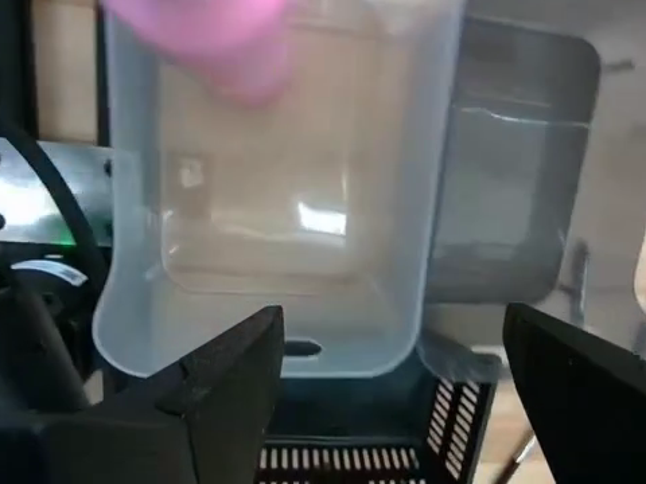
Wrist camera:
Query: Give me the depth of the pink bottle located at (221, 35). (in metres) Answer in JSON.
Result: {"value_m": 0.109}
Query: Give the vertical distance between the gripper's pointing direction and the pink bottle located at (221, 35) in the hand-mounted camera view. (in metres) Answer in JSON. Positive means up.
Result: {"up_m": 0.068}
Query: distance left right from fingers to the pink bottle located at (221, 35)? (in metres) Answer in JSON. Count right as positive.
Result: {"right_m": -0.044}
